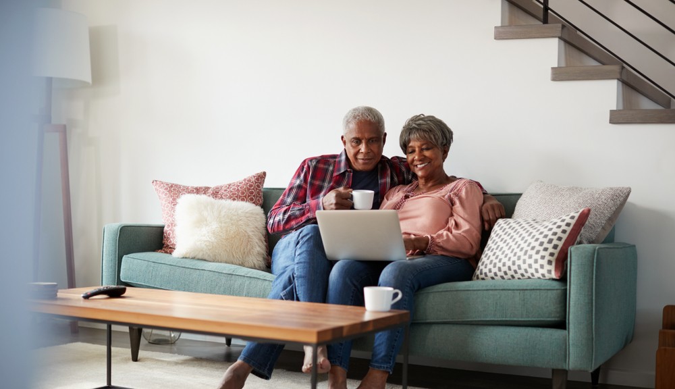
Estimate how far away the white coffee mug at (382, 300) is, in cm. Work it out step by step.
Opposite edges: (363, 296), (402, 296)
True span parallel to the image plane ~ 10.3 cm
Span in the image = 402 - 363 = 39 px
Focal length ~ 680 px
Depth = focal length * true span / span in the image = 680 * 10.3 / 39 = 179.6 cm
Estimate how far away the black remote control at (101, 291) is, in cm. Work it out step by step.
Opposite edges: (82, 293), (125, 291)
True span parallel to the image plane ~ 13.5 cm
Span in the image = sqrt((125 - 82)**2 + (293 - 291)**2) = 43 px
Depth = focal length * true span / span in the image = 680 * 13.5 / 43 = 213.5 cm
